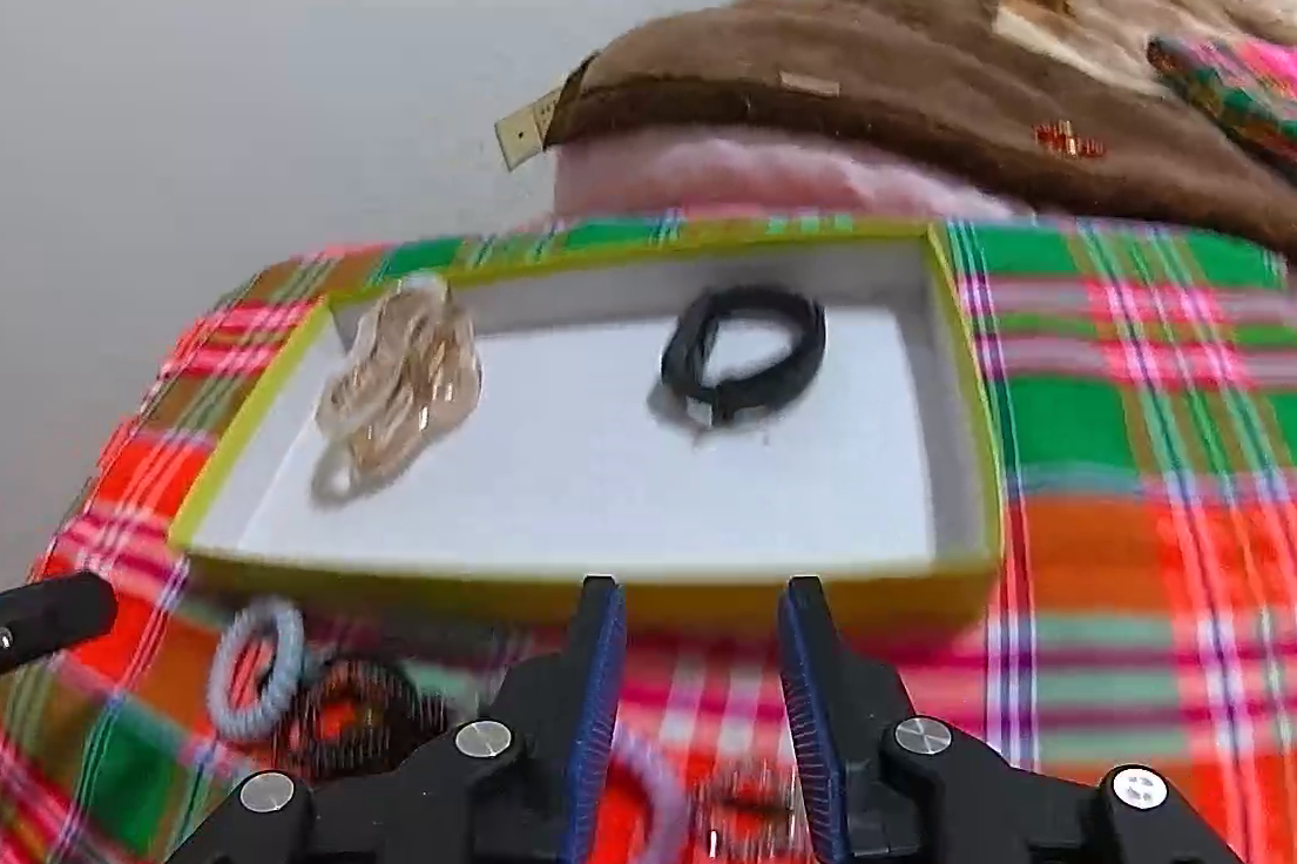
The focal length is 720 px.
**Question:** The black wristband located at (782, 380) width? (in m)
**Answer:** About 0.055 m, judging by the image.

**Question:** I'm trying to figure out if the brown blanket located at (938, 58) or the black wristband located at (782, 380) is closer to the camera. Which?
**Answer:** It looks like the black wristband is nearer.

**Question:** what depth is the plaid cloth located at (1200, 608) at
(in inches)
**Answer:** It's about 6.5 in away.

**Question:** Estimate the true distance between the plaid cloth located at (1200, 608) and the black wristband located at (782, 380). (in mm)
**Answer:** approx 153 mm

